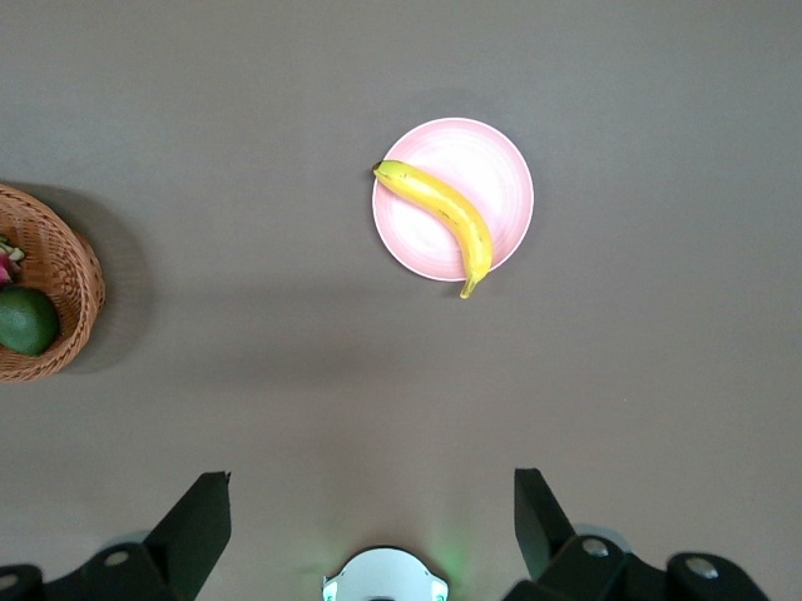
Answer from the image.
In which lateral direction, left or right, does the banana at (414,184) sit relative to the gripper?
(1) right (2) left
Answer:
(1)
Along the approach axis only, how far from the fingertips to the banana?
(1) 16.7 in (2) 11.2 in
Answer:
(1)
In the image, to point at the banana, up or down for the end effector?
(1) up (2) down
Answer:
(1)
